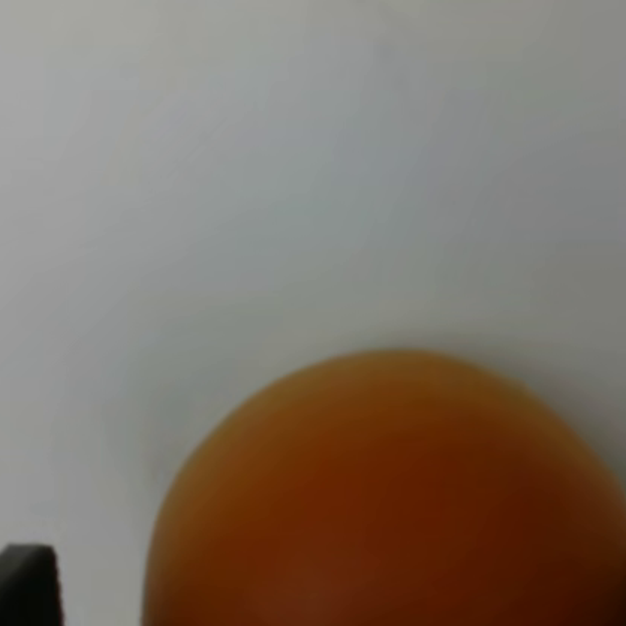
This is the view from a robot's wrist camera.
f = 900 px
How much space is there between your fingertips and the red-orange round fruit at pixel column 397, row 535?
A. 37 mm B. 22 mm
B
